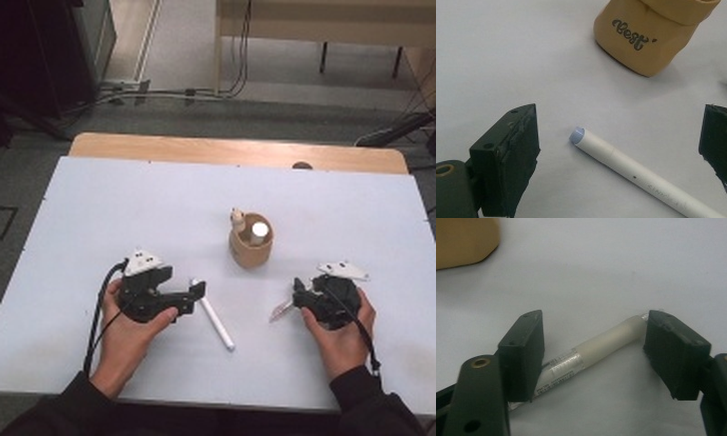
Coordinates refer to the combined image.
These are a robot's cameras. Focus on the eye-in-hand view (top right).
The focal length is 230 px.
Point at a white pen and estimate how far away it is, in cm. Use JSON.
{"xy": [657, 190], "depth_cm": 14.1}
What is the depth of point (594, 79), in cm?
19.3
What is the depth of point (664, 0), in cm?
15.8
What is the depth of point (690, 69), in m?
0.244
